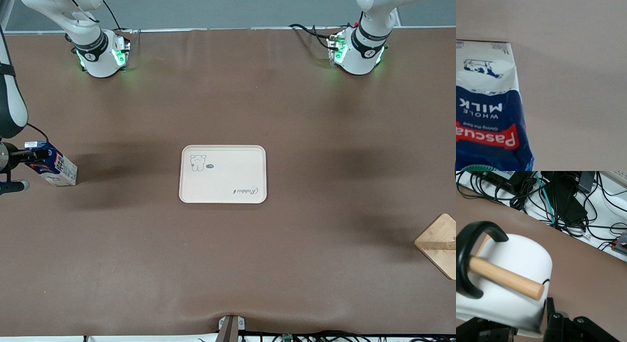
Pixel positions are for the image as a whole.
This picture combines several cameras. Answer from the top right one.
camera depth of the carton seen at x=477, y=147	17.2cm
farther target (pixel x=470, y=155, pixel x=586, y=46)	pixel x=586, y=46
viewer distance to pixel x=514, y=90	23.8cm
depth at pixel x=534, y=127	39.8cm
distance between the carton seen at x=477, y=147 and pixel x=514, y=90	7.7cm
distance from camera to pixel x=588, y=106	40.1cm
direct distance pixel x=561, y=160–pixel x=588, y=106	10.0cm
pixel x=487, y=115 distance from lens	20.3cm
